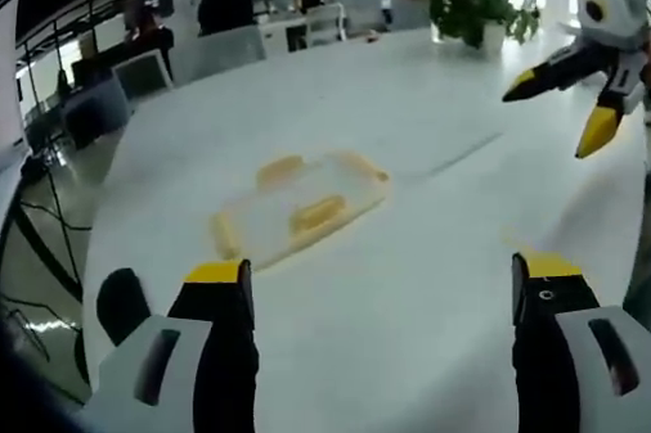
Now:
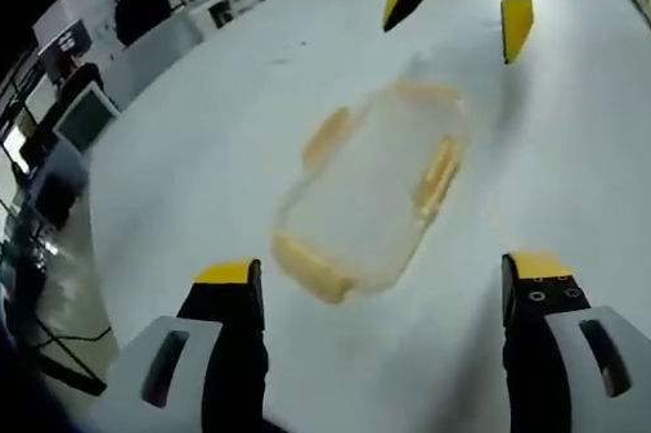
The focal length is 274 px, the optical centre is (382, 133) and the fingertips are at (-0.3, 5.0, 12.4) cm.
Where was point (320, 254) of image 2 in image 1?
[236, 239]
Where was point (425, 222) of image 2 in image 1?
[299, 243]
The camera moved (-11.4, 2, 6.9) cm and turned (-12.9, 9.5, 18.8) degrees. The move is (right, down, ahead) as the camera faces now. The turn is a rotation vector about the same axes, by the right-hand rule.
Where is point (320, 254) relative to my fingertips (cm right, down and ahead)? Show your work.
In image 1: (236, 239)
Lens distortion: too large to triangulate
Estimated depth ≈ 17.1 cm
Right of the camera ≈ -4.3 cm
Down from the camera ≈ 8.3 cm
From the fingertips = (right, down, depth) − fingertips = (-4.3, 8.3, 17.1) − (-0.3, 5.0, 12.4) = (-4.0, 3.3, 4.7) cm
If I closed now, would that point be between the fingertips? no
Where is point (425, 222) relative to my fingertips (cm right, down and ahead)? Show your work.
In image 1: (299, 243)
Lens distortion: small
Without the rotation = (299, 243) rotated by (12.9, -9.5, -18.8) degrees = (286, 208)
Disparity in x = 286 − 425 = -139 px
Pixels from centre = 286 − 382 = -96 px
Depth = (focal length × move right − pixels from centre × move ahead) ÷ disparity = (274 × (-11.4) − (-96) × 6.9) ÷ (-139) = (-3123.6 − (-662.4)) ÷ (-139) = -2461.2 ÷ (-139) = 17.7 cm
Right of the camera ≈ 2.9 cm
Down from the camera ≈ 6.1 cm
From the fingertips = (right, down, depth) − fingertips = (2.9, 6.1, 17.7) − (-0.3, 5.0, 12.4) = (3.2, 1.1, 5.3) cm
If I closed now, would that point be between the fingertips? no
